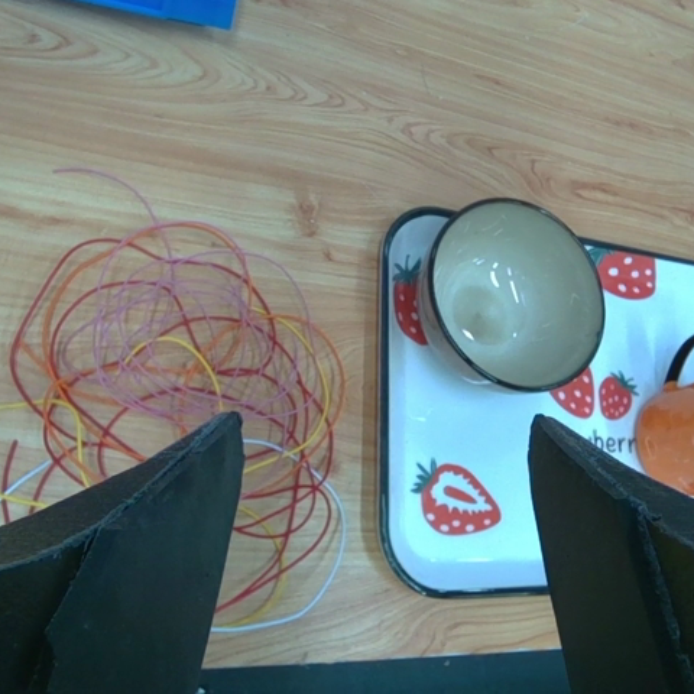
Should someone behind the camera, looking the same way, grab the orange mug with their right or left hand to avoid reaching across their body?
Right
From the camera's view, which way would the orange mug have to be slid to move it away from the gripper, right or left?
Right
